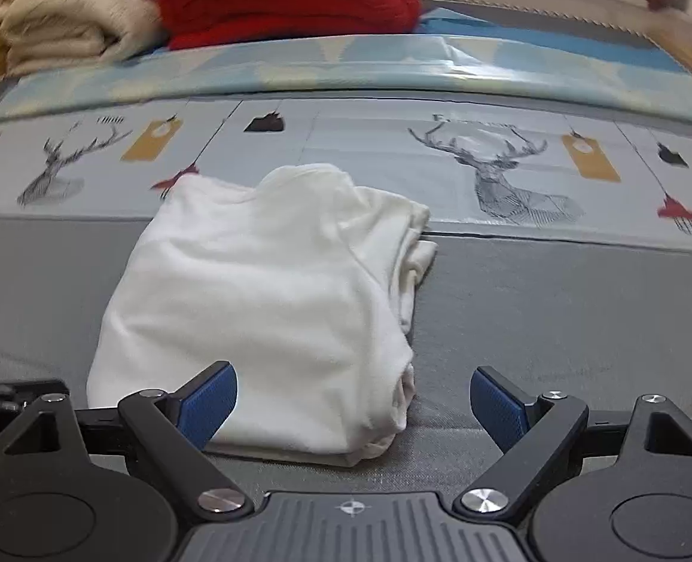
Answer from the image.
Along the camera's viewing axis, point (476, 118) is 60.8cm out.
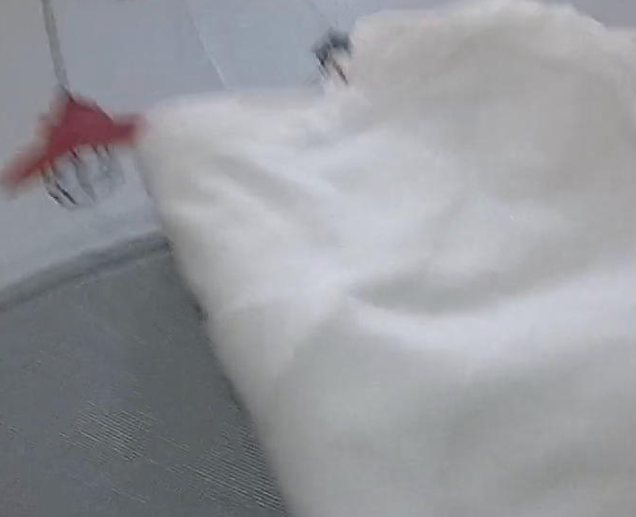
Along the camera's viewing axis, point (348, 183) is 22.7cm out.
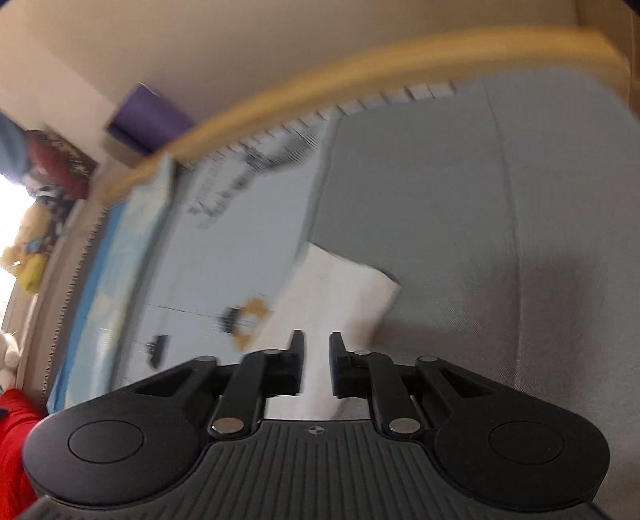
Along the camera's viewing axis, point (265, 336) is 27.3cm out.
